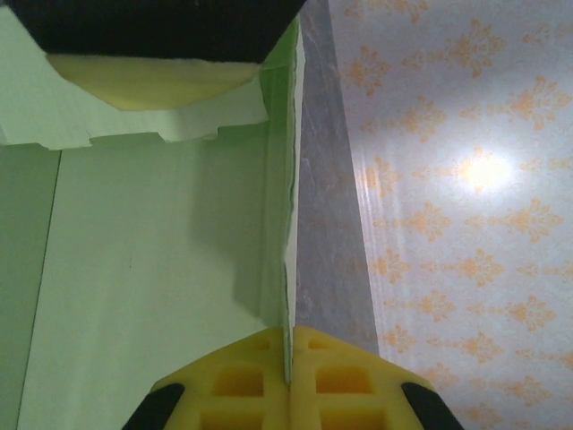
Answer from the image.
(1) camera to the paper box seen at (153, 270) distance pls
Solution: 14.8 cm
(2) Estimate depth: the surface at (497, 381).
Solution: 54.2 cm
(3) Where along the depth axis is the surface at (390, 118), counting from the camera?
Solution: 45.6 cm
